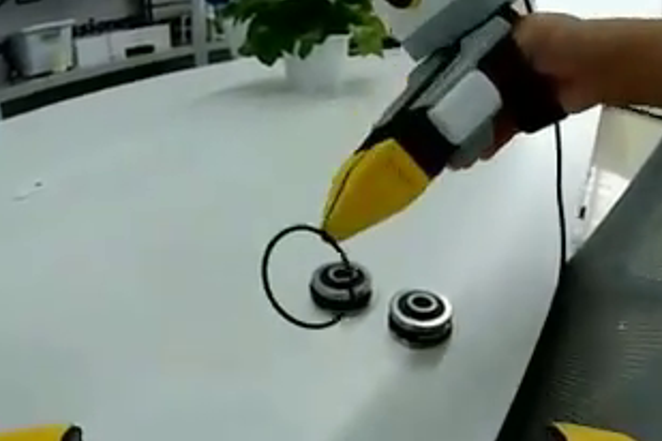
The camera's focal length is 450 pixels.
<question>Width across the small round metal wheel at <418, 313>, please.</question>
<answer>4.1 cm.</answer>
